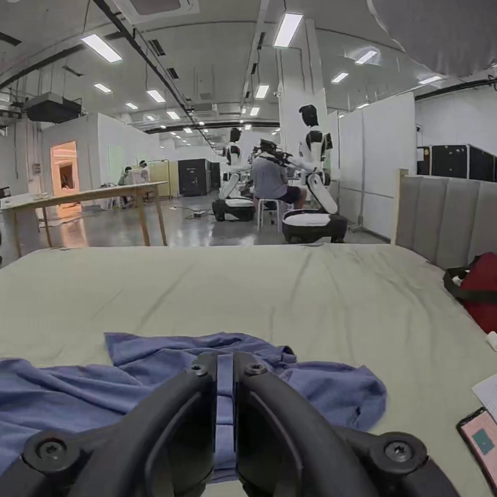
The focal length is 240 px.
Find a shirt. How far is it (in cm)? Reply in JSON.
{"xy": [268, 176], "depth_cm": 285.9}
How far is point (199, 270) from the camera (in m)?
0.806
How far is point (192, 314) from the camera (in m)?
0.542
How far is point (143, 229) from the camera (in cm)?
191.5
